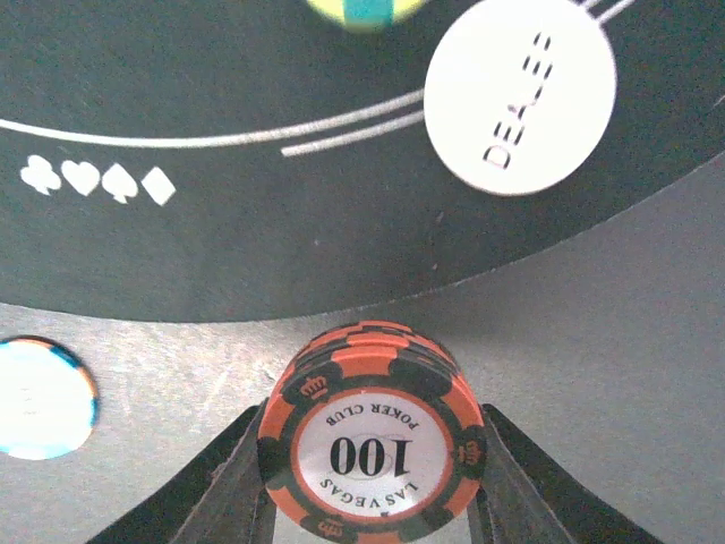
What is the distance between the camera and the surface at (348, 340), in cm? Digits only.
8.0
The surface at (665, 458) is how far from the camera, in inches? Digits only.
5.6
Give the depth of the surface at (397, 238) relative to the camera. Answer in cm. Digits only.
12.3
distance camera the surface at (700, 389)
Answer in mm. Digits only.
135
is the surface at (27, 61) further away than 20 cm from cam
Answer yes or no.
no
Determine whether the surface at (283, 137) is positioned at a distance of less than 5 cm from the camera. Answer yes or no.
no
